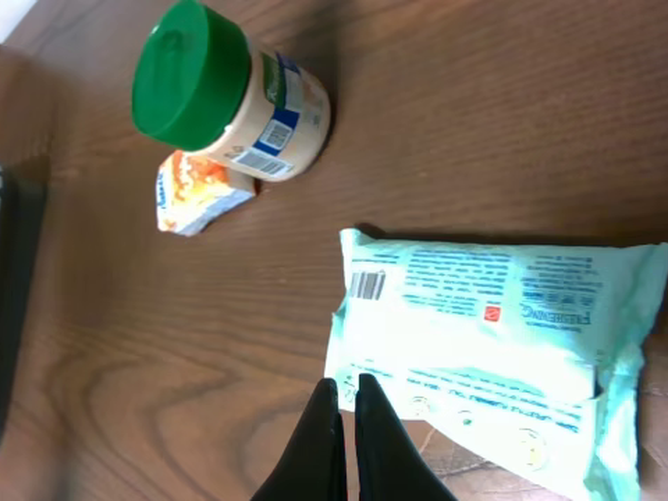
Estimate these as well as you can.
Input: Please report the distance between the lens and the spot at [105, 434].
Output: 36.4cm
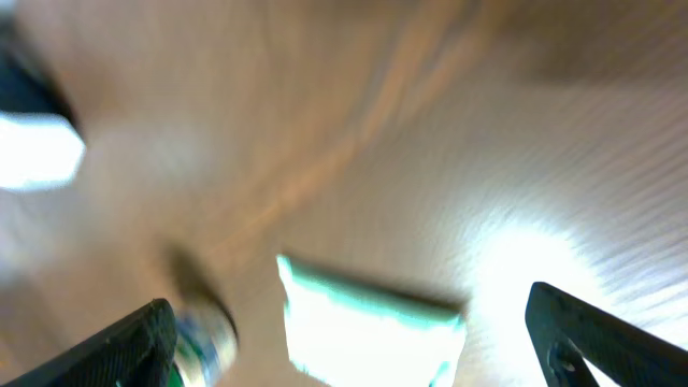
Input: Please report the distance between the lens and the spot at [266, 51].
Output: 21.5cm
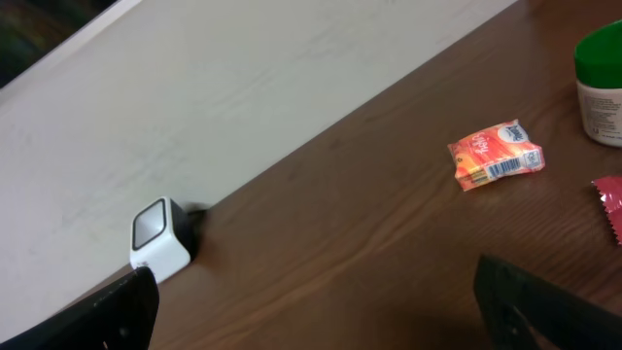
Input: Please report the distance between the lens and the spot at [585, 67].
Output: 24.3cm
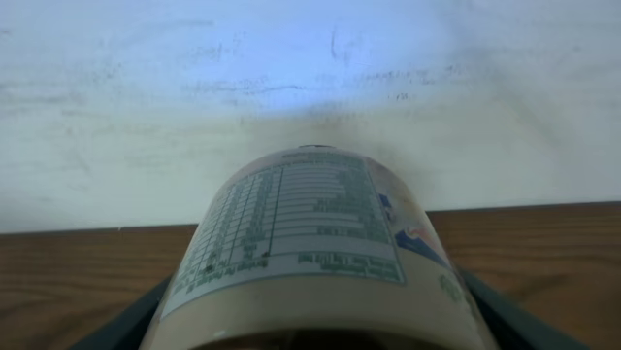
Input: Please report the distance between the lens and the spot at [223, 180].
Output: 24.9cm
